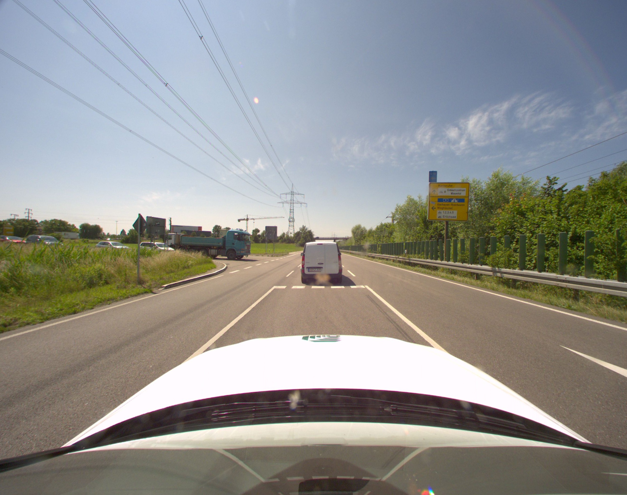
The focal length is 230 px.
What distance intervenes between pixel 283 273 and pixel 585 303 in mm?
11532

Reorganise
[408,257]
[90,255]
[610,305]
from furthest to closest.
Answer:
[408,257]
[90,255]
[610,305]

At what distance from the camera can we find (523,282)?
8.21m

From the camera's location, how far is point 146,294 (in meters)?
7.91

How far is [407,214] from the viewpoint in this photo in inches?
1052

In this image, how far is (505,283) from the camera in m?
8.54

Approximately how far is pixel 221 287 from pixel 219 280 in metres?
2.21

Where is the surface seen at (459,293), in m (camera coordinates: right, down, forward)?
(4.51, 1.50, 7.47)

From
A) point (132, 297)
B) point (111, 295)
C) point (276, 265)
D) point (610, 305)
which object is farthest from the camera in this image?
point (276, 265)

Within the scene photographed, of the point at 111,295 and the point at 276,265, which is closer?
the point at 111,295

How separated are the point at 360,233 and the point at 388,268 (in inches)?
1695

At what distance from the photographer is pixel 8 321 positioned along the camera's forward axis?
4654mm

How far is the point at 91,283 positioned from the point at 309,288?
827cm

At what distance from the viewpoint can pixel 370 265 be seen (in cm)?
1974

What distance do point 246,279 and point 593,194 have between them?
14873 mm

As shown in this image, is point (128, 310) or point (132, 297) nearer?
point (128, 310)

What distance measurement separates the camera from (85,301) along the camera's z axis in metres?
6.33

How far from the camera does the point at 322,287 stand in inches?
354

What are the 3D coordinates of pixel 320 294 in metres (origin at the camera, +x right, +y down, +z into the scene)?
(0.10, 1.55, 7.64)

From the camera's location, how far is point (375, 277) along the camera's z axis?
1173cm

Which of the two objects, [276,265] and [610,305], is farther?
[276,265]

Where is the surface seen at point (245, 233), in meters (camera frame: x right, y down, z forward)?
(-8.23, -1.45, 26.50)

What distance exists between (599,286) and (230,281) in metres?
11.8
